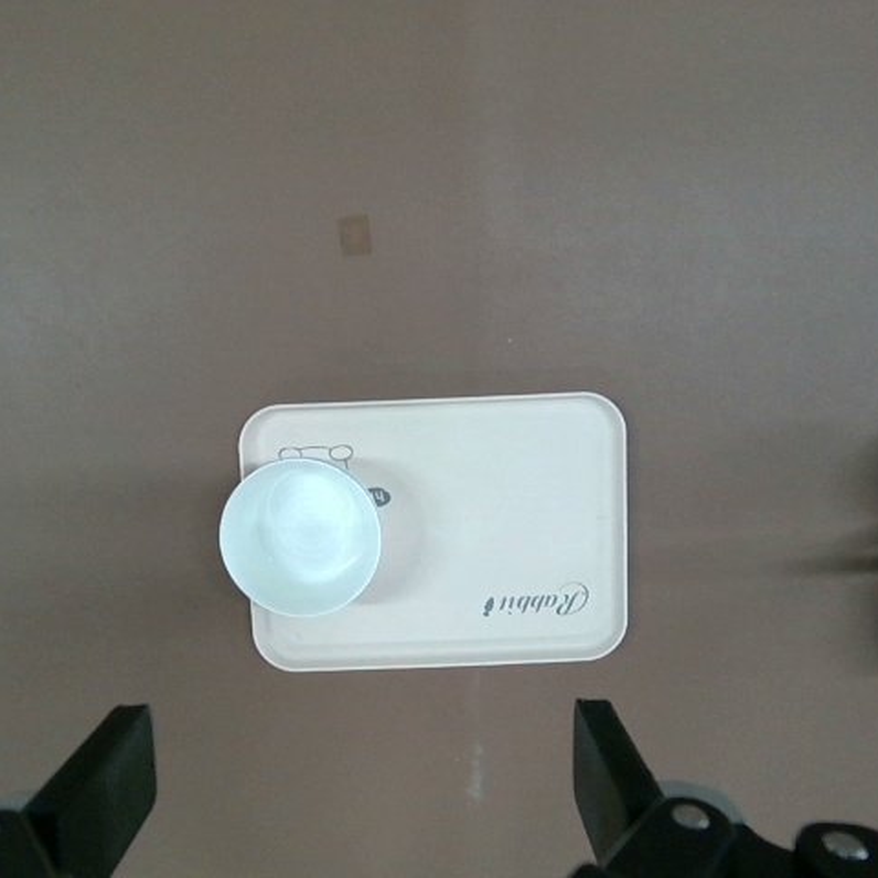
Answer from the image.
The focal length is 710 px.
> The white bowl seen at (299, 529) width (mm)?
Approx. 118mm.
> Tell me the distance from the viewpoint to the tray. (Unit: mm)
Approx. 572mm.
